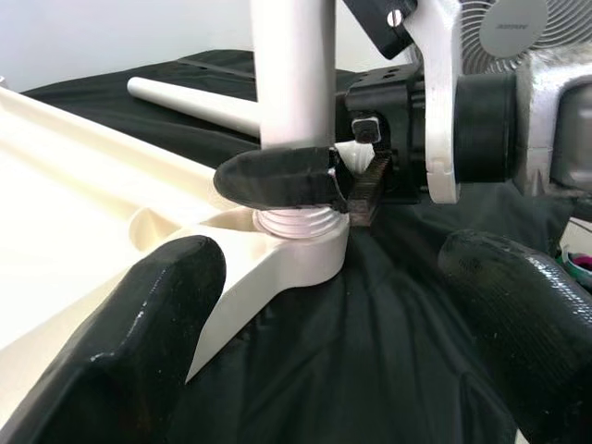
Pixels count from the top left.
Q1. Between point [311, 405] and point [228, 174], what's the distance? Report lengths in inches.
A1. About 4.5 in.

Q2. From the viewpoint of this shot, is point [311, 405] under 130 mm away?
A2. No.

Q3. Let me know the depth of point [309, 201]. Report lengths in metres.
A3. Estimated at 0.169 m.

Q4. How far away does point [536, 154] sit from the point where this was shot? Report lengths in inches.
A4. Roughly 5.3 in.

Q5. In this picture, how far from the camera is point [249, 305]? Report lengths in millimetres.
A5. 186 mm.

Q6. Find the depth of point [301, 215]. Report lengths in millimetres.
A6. 191 mm from the camera.

